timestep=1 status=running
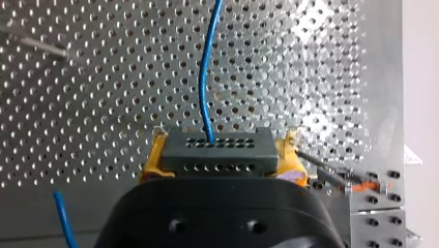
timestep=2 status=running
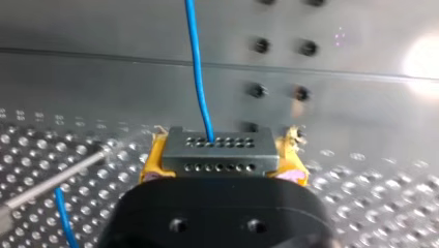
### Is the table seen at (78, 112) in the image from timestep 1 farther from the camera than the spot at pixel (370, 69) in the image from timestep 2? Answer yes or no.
Yes.

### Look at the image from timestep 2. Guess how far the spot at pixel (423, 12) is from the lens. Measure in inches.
Around 7.3 inches.

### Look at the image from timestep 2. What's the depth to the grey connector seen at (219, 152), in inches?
Around 4.6 inches.

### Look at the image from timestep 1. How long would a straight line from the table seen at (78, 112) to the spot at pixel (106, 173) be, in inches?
Around 3.2 inches.

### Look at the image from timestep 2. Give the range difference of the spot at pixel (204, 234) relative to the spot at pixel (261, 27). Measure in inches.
Around -5.4 inches.

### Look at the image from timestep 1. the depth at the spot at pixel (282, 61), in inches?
Around 14.8 inches.

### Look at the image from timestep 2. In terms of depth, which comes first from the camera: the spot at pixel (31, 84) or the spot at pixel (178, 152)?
The spot at pixel (178, 152).

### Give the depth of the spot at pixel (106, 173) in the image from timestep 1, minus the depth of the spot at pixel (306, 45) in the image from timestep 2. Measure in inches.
7.1 inches.

